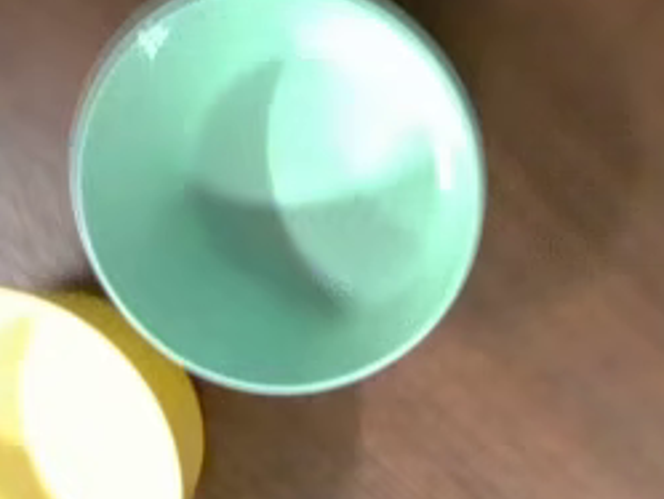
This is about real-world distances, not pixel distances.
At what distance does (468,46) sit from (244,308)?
0.114 meters

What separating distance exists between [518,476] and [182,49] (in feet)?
0.597

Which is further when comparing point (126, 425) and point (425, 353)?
point (126, 425)

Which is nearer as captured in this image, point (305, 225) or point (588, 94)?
point (588, 94)

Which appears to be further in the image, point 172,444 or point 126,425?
point 126,425

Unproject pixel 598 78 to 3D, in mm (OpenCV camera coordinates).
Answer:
(88, -57, 277)

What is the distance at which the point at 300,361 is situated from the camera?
0.925 feet

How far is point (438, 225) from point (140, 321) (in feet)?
0.317

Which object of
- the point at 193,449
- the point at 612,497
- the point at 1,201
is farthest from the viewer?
the point at 1,201

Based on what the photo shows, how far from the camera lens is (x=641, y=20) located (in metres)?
0.270

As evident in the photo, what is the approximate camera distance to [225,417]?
0.331m

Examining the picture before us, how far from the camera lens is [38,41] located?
327 mm

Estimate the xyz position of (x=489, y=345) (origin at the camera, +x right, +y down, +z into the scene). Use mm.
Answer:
(55, 34, 300)

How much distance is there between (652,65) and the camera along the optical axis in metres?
0.271

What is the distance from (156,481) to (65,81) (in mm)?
147

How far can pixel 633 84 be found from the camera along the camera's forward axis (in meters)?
0.274

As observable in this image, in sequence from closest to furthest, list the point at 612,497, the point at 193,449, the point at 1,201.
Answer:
the point at 612,497 < the point at 193,449 < the point at 1,201

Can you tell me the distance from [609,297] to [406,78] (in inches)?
3.96

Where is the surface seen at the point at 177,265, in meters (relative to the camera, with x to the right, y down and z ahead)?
(-0.048, 0.005, 0.300)

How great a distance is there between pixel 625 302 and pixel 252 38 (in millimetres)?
151

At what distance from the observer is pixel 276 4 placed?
10.49 inches

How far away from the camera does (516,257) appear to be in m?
0.293

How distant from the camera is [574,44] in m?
0.277
